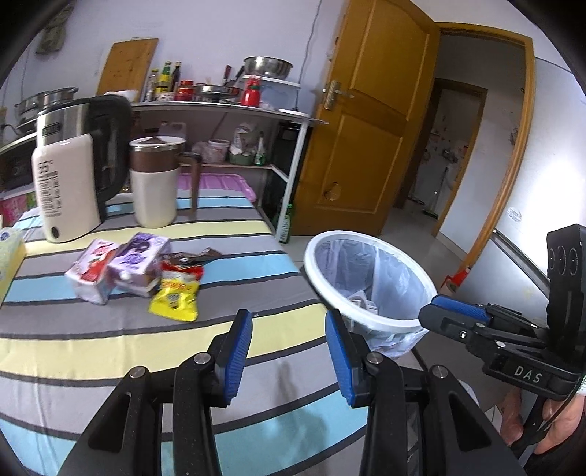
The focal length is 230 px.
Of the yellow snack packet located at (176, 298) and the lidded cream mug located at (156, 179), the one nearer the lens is the yellow snack packet.
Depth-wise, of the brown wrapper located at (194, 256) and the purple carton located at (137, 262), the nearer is the purple carton.
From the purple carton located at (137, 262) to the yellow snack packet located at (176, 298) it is 6 cm.
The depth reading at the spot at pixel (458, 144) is 248 cm.
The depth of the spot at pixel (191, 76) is 87 cm.
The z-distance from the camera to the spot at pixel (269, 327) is 22 cm.
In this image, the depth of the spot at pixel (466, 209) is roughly 185 cm.
